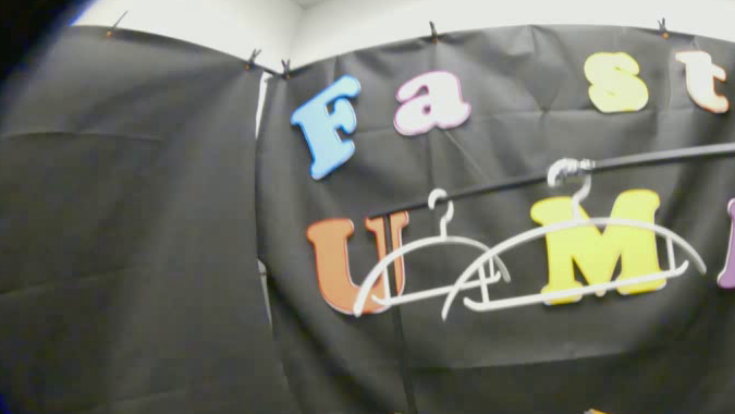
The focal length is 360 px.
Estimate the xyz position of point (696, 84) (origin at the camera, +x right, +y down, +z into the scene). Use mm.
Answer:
(887, -502, 639)

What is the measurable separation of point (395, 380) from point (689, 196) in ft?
3.44

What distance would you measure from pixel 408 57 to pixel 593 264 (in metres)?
0.90

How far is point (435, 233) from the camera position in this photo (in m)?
0.93

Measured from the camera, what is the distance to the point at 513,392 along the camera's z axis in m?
0.74

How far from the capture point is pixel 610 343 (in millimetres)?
662

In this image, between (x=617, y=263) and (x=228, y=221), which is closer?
(x=617, y=263)

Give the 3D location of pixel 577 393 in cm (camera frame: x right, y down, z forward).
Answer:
(52.8, 56.3, 67.0)

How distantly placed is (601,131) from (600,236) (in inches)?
13.50

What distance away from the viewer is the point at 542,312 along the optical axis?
0.76 meters

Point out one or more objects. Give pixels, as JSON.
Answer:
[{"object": "black rail", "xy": [727, 151]}]

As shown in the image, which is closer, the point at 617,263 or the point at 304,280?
the point at 617,263

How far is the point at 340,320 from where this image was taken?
38.17 inches

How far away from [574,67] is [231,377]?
1388mm

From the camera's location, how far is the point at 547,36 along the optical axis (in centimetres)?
87.9

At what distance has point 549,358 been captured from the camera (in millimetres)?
719

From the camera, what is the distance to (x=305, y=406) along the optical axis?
0.97 metres
